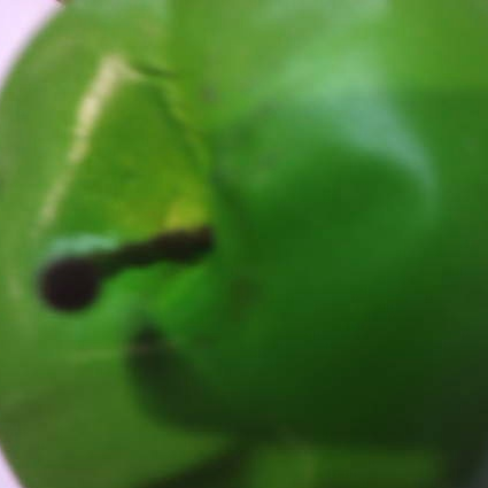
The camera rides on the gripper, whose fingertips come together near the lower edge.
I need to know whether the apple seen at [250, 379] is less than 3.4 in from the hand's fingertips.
yes
